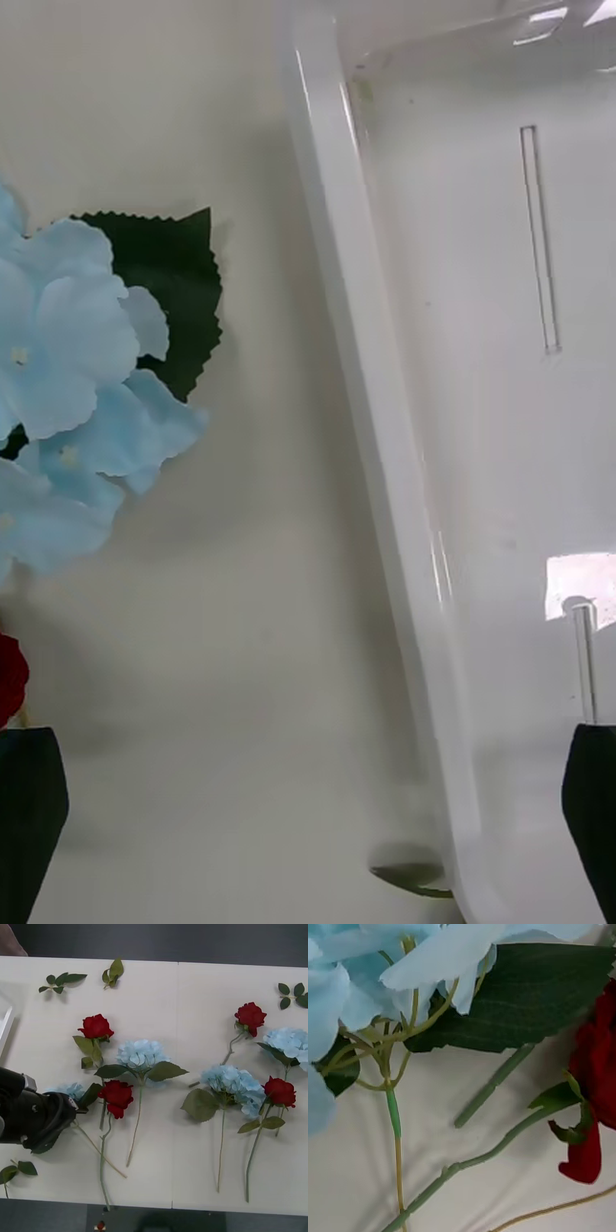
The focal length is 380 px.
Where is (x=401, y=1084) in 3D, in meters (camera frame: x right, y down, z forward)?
(-0.033, 0.003, 0.199)

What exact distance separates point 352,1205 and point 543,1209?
0.142 meters

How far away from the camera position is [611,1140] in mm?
274

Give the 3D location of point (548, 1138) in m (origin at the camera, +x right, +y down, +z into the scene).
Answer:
(0.057, 0.040, 0.253)

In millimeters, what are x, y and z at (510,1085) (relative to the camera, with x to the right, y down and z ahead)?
(28, 5, 223)

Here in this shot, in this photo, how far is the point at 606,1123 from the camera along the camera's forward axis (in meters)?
0.194

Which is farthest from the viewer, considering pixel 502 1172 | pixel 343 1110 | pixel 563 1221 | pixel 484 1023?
pixel 563 1221

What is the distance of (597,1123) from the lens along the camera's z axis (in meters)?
0.186

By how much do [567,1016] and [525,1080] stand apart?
75mm

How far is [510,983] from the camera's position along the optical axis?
0.530 ft

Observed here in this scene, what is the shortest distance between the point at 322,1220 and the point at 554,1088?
158 millimetres

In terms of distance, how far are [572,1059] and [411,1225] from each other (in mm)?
151

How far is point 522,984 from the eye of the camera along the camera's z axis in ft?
0.527

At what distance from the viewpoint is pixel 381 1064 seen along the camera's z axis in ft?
0.577

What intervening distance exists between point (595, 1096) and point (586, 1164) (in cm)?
3.6

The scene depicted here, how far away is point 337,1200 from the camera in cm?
22.0

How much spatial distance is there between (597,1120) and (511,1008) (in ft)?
0.240

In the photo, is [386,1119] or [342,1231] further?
[342,1231]

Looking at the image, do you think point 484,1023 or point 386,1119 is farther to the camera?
point 386,1119

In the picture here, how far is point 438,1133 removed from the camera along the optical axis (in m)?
0.222

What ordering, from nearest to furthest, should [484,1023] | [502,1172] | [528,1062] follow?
[484,1023] → [528,1062] → [502,1172]

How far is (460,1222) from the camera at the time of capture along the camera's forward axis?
10.33 inches

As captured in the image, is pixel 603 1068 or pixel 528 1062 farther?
pixel 528 1062
